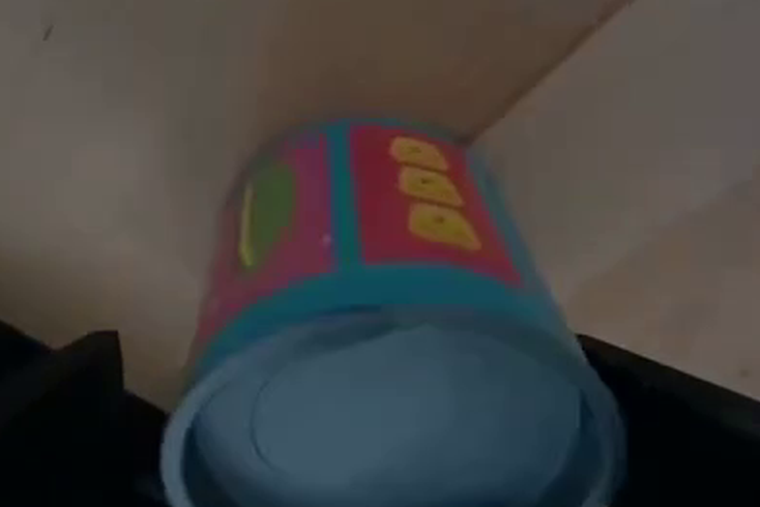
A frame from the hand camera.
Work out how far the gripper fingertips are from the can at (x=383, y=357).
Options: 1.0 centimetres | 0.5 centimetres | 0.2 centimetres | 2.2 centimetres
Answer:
2.2 centimetres
